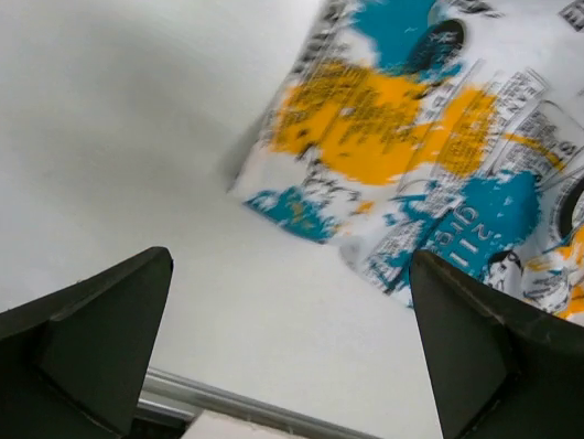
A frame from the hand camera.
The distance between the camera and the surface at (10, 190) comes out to eleven inches.
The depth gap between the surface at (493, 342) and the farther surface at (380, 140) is eight inches.
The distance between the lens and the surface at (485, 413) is three inches.
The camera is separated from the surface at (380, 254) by fourteen inches.
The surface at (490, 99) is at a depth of twelve inches.
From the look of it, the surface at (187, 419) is seventeen inches from the camera.
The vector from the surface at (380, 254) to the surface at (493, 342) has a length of eleven inches.
